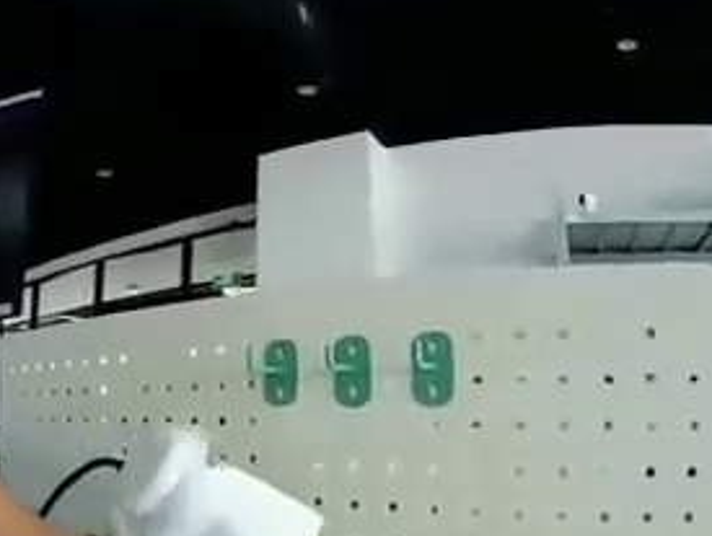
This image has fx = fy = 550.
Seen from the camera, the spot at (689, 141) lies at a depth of 101.2 inches.
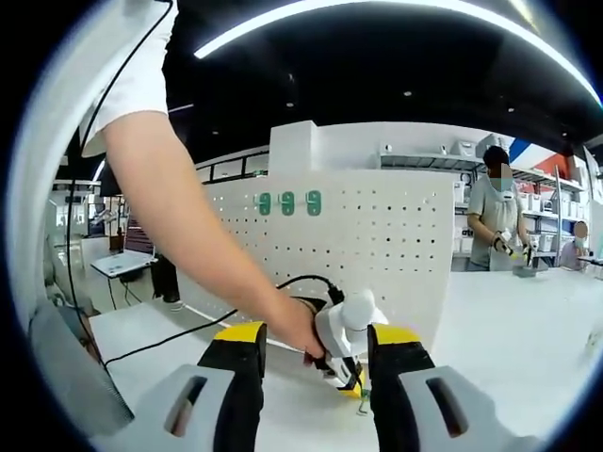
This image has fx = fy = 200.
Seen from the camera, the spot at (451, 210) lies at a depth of 10.7 inches.
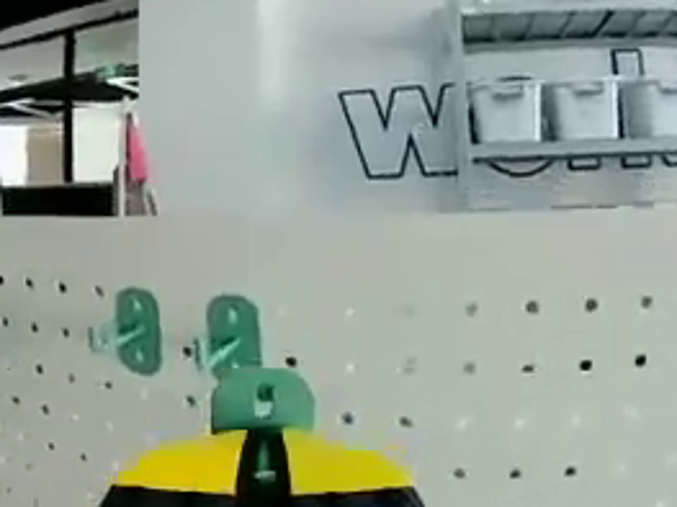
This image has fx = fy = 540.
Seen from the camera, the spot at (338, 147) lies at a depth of 107.9 inches.
